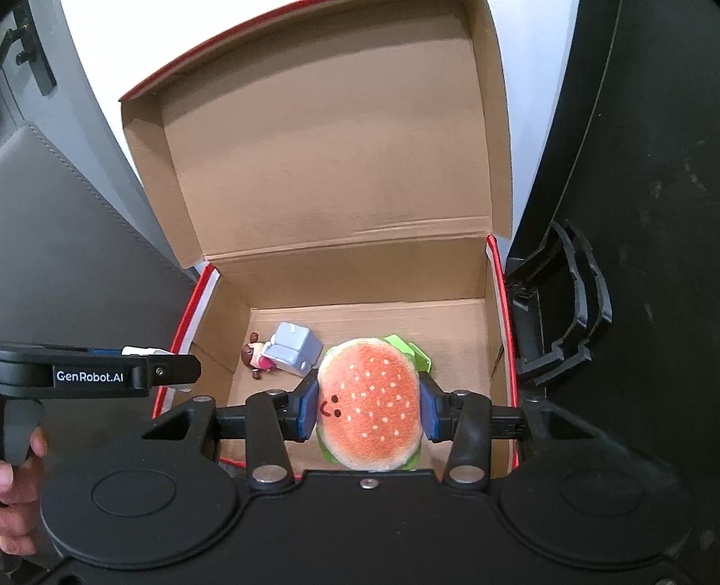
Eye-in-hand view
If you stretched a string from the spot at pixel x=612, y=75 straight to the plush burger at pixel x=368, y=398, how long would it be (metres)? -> ~0.294 meters
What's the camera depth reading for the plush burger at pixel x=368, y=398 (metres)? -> About 0.116 meters.
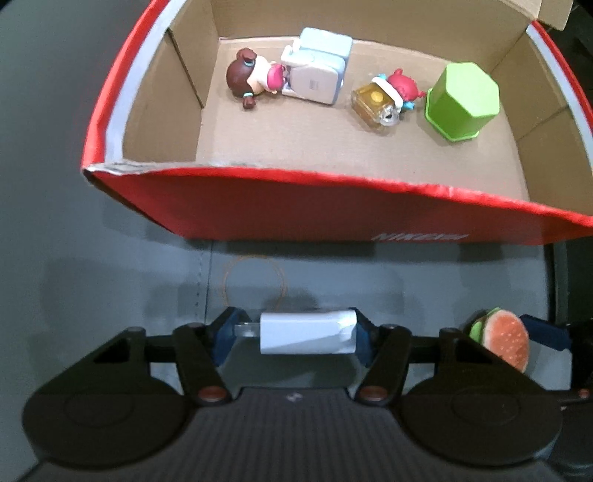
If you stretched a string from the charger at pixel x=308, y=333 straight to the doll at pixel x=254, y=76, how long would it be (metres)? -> ~0.178 meters
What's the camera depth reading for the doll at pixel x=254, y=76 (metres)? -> About 0.178 meters.
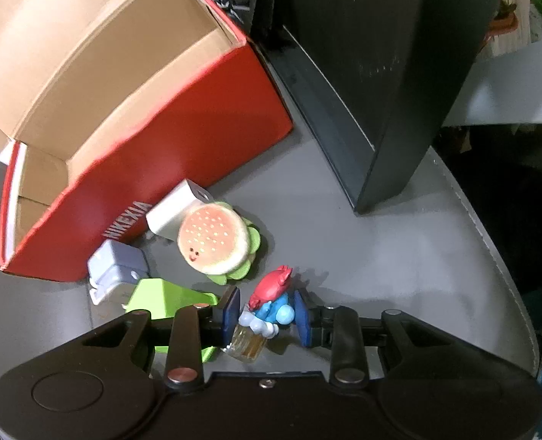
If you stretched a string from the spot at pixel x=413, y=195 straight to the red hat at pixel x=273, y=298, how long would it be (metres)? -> ~0.106 meters
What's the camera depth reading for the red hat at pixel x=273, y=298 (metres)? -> About 0.137 meters.
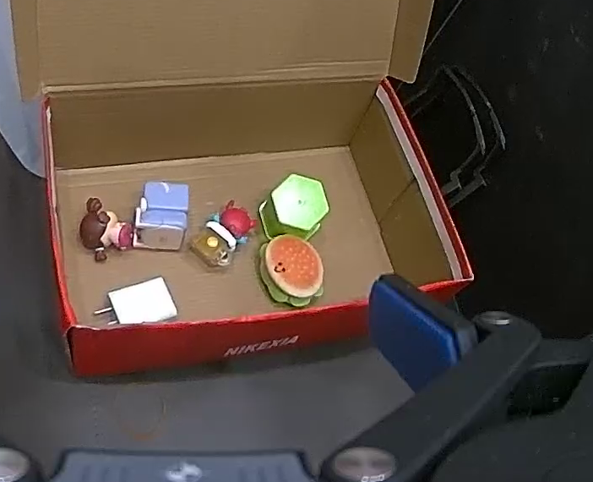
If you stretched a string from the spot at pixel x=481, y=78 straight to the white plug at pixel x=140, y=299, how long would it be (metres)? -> ~0.371 meters
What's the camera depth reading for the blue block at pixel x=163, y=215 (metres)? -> About 0.512 meters.
